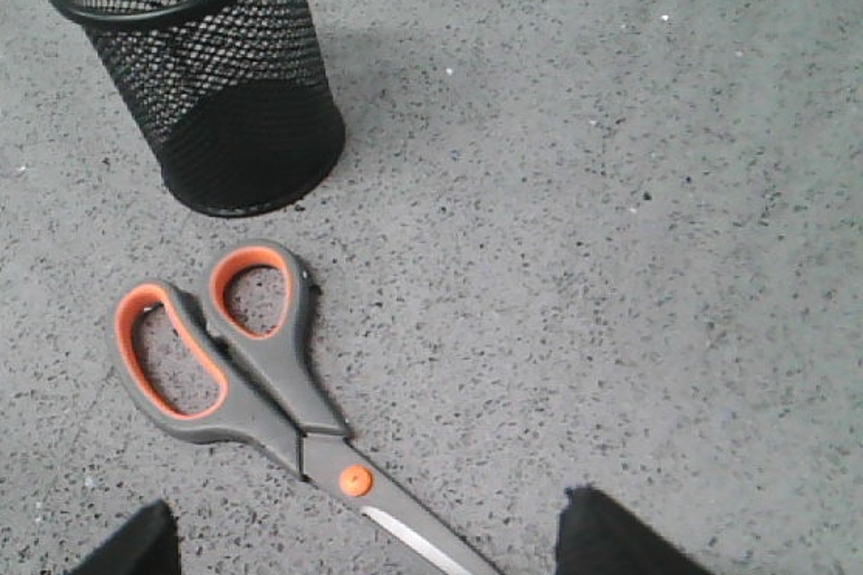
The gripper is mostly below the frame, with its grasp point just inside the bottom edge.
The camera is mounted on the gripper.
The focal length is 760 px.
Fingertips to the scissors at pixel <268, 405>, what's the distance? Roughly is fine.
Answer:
14 cm
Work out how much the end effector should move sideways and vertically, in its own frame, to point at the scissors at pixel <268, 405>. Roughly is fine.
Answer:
3 cm to the left / 4 cm down
